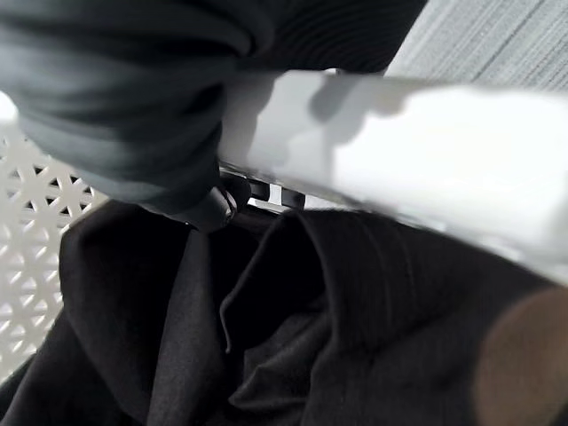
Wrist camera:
distance from camera to pixel (267, 133) - 3in.
pixel (435, 329)/pixel (191, 290) farther from lens - Pixel (191, 290).
pixel (127, 403) depth (from camera) - 4in.
3D dist pixel (127, 403) to pixel (435, 329) - 4in.
range to pixel (95, 313) - 4in.
pixel (95, 313) distance from pixel (185, 146) - 3in.
pixel (366, 166) to pixel (191, 290) straight line - 3in.
